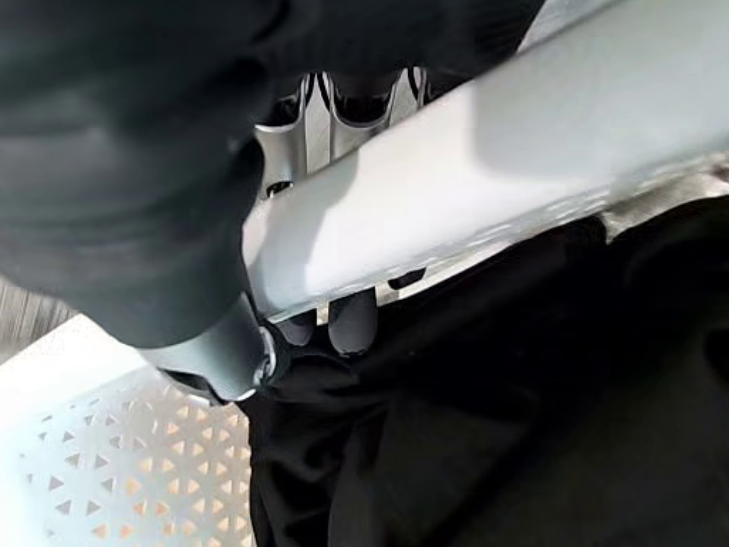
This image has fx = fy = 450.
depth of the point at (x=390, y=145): 74 mm
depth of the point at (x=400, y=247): 81 mm
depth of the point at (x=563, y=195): 68 mm
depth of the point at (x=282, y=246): 89 mm
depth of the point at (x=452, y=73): 94 mm
